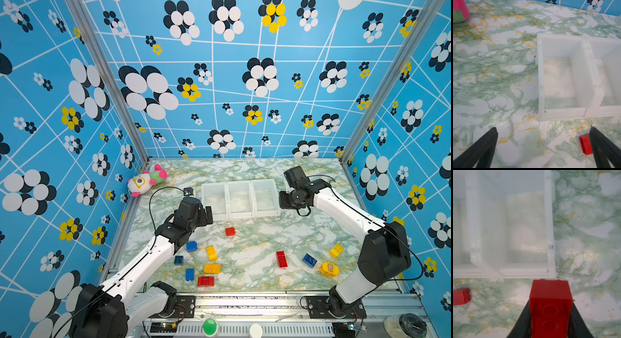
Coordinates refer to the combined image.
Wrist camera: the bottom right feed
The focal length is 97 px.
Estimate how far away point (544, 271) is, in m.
0.171
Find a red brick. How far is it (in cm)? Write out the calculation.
Pixel: (550, 293)
Edge pixels: (529, 308), (571, 308)
Span in pixels = 571 − 529 = 42 px
Physical span ≈ 2.9 cm
Distance = focal length × physical span / span in pixels = 97 × 2.9 / 42 = 6.7 cm
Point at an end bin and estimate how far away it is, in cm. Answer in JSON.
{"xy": [549, 224], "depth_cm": 13.2}
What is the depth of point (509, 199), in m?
0.215
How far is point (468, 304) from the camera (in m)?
0.245
